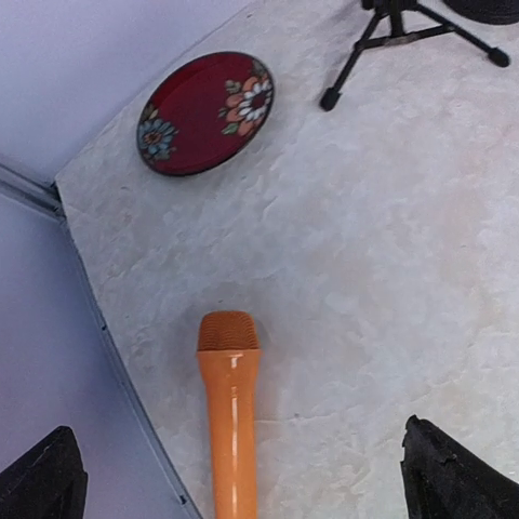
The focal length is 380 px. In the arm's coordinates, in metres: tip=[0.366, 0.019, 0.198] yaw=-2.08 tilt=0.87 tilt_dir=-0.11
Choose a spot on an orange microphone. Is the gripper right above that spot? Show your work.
Orange microphone: pixel (228, 354)
Going straight down, the gripper lands at: (350, 403)
Gap right in the image ≈ -0.076 m
Gap up in the image ≈ 0.039 m
Image right, in the arm's axes = (cos(yaw), sin(yaw)) = (cos(-2.08), sin(-2.08)) = (-0.487, -0.873)
Image up, in the arm's axes = (-sin(yaw), cos(yaw)) = (0.873, -0.487)
Move = gap right * image right + gap up * image up = -0.076 * (-0.487, -0.873) + 0.039 * (0.873, -0.487) = (0.071, 0.047) m
Goal = tip + move = (0.366, 0.019) + (0.071, 0.047) = (0.437, 0.066) m
Length of the move = sqrt(0.071^2 + 0.047^2) = 0.085 m
Lined up (within 0.02 m)? 0.085 >= 0.02, so no
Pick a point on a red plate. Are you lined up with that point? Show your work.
Red plate: pixel (209, 108)
Going straight down, the gripper lands at: (350, 403)
Gap right in the image ≈ -0.111 m
Gap up in the image ≈ 0.291 m
Image right, in the arm's axes = (cos(yaw), sin(yaw)) = (cos(-2.08), sin(-2.08)) = (-0.487, -0.873)
Image up, in the arm's axes = (-sin(yaw), cos(yaw)) = (0.873, -0.487)
Move = gap right * image right + gap up * image up = -0.111 * (-0.487, -0.873) + 0.291 * (0.873, -0.487) = (0.308, -0.045) m
Goal = tip + move = (0.366, 0.019) + (0.308, -0.045) = (0.674, -0.026) m
Length of the move = sqrt(0.308^2 + (-0.045)^2) = 0.311 m
Lined up (within 0.02 m)? 0.311 >= 0.02, so no
